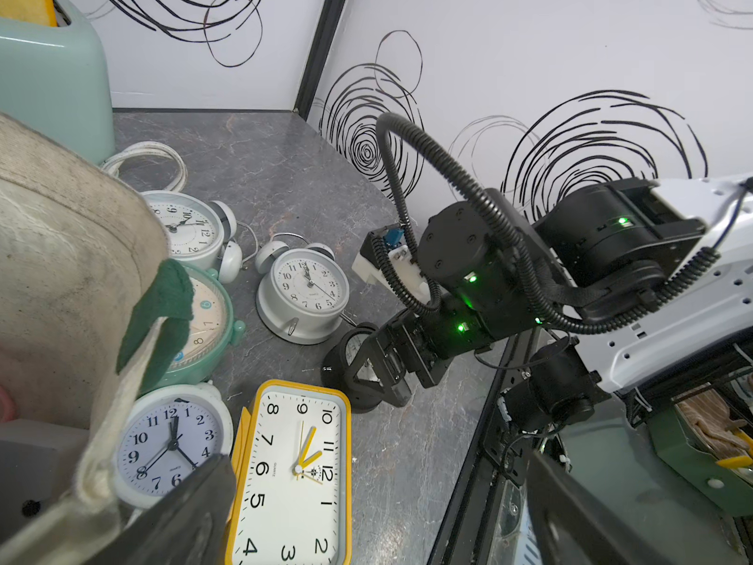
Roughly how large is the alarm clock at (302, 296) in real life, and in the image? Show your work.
Physical size: about 12.1 cm
Edge pixels: (302, 248), (302, 344)
Apparent size = 344 - 248 = 96 px
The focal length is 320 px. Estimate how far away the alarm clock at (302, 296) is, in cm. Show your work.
Distance = focal length * physical size / apparent size = 320 * 12.1 / 96 = 40.3 cm
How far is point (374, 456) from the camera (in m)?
0.354
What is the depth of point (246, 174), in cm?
55.1
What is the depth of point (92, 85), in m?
0.310
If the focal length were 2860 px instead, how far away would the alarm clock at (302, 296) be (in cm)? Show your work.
Distance = focal length * physical size / apparent size = 2860 * 12.1 / 96 = 360.5 cm
